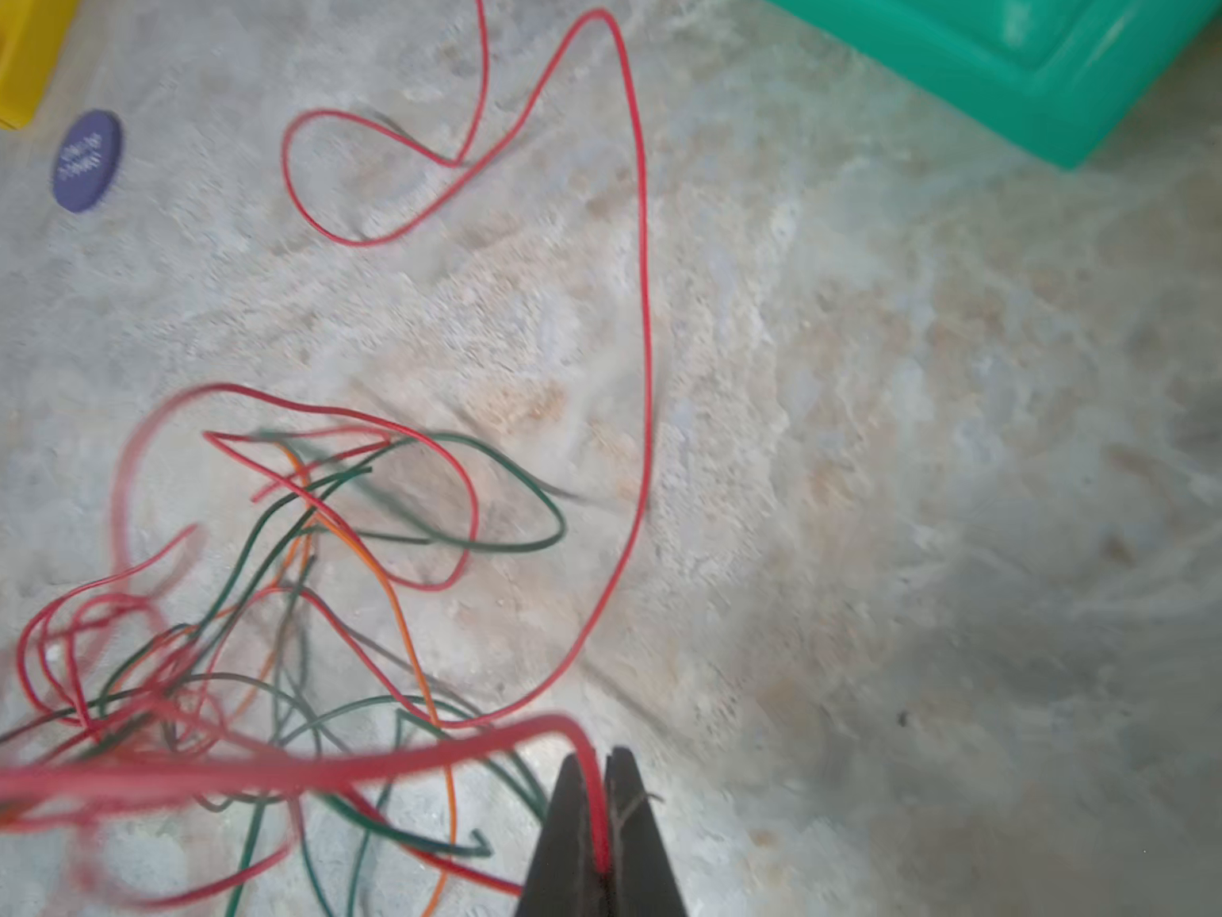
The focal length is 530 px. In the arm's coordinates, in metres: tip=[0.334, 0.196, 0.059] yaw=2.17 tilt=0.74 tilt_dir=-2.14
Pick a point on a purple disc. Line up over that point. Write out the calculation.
Purple disc: pixel (95, 138)
Spot straight below the gripper: (656, 715)
Offset right in the picture ~ -0.280 m
Offset up in the picture ~ 0.235 m
Picture right, in the arm's axes = (cos(yaw), sin(yaw)) = (cos(2.17), sin(2.17)) = (-0.564, 0.826)
Picture up, in the arm's axes = (-sin(yaw), cos(yaw)) = (-0.826, -0.564)
Move = offset right * picture right + offset up * picture up = -0.280 * (-0.564, 0.826) + 0.235 * (-0.826, -0.564) = (-0.036, -0.364) m
Goal = tip + move = (0.334, 0.196) + (-0.036, -0.364) = (0.298, -0.168) m
Distance to move = sqrt((-0.036)**2 + (-0.364)**2) = 0.366 m
Lined up before the move (within 0.02 m)? 0.366 >= 0.02, so no
